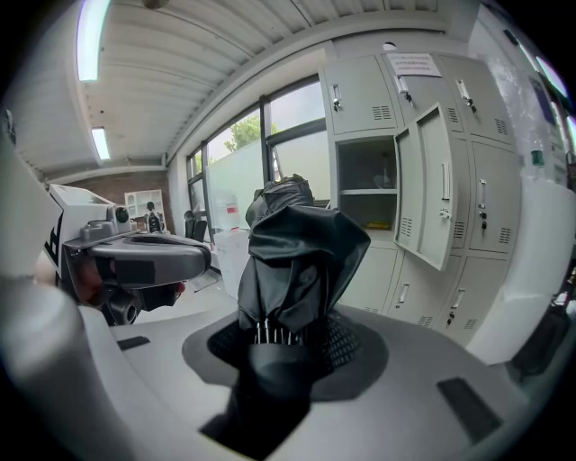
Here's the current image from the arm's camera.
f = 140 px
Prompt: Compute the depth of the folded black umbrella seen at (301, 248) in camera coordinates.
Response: 3.1 in

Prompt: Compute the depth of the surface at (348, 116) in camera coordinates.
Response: 17.5 in

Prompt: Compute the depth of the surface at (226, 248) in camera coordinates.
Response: 53.7 in

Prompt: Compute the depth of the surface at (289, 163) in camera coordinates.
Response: 60.1 in

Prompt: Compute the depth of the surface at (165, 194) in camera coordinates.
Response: 121.5 in

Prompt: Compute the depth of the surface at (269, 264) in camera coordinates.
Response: 3.4 in

